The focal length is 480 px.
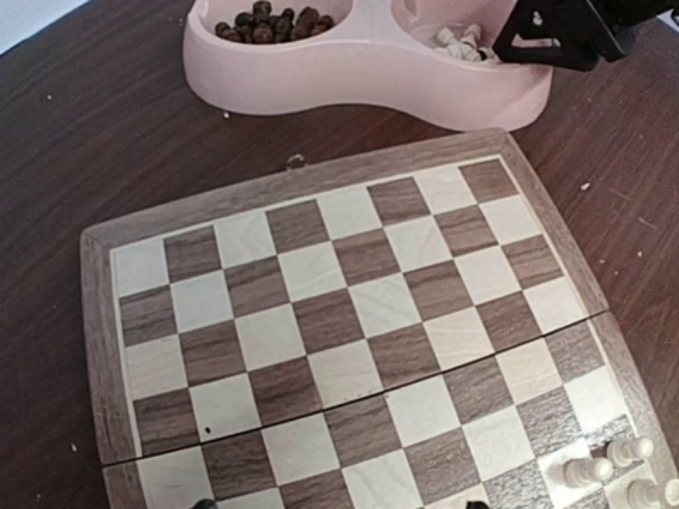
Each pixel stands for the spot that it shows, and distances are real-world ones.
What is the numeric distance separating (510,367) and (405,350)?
55 millimetres

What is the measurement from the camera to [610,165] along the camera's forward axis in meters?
0.33

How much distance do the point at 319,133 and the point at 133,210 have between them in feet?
0.46

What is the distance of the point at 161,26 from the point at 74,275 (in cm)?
26.8

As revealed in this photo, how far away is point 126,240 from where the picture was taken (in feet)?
0.85

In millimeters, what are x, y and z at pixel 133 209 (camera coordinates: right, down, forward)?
(-139, -32, 300)

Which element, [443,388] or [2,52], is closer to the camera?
[443,388]

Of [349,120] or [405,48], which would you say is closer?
[405,48]

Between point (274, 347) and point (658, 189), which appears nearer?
point (274, 347)

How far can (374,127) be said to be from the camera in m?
0.34

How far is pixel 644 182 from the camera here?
12.76 inches

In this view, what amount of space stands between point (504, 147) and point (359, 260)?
0.13 m

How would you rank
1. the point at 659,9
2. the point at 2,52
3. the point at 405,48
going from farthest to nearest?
the point at 2,52, the point at 405,48, the point at 659,9

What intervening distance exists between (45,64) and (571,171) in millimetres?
484

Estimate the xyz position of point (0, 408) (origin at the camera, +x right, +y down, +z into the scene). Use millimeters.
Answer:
(-209, 92, 230)

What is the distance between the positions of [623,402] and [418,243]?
146 millimetres

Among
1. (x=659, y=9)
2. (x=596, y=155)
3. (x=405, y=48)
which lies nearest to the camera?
(x=659, y=9)

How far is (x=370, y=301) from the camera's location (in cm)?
24.5

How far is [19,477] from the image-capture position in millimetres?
212

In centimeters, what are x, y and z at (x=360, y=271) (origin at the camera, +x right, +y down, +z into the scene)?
(1.1, 0.9, 25.3)

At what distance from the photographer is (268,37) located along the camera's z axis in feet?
1.14

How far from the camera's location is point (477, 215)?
0.27 m

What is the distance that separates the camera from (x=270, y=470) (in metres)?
0.20
